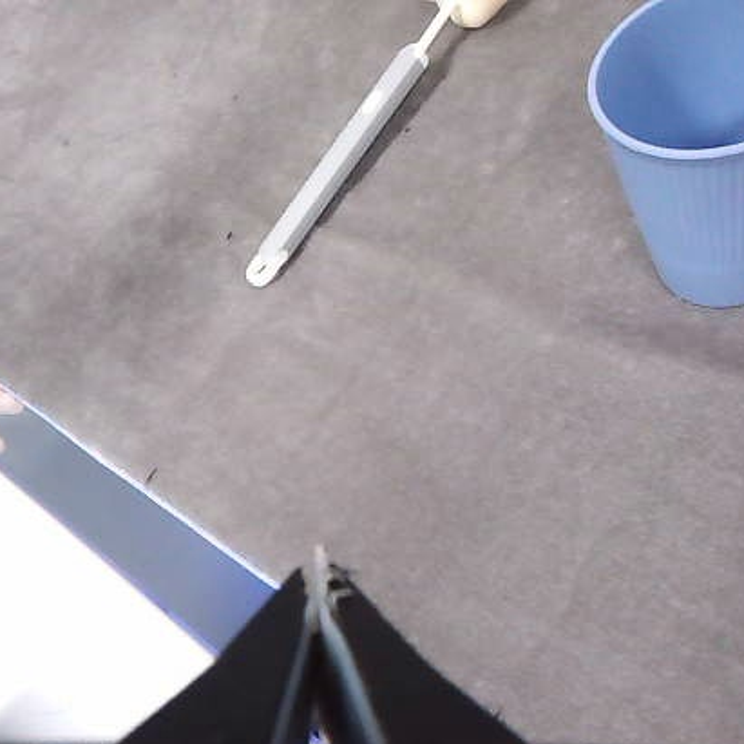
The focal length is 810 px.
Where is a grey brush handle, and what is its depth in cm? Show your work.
Location: (410, 62)
Edge pixels: (252, 283), (420, 49)
Apparent size = √((420 - 252)² + (283 - 49)²) = 288 px
True size ≈ 16.8 cm
Distance = focal length × true size / apparent size = 810 × 16.8 / 288 = 47.2 cm
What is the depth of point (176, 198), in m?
0.530
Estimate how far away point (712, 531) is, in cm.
30.8
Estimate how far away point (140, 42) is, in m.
0.629
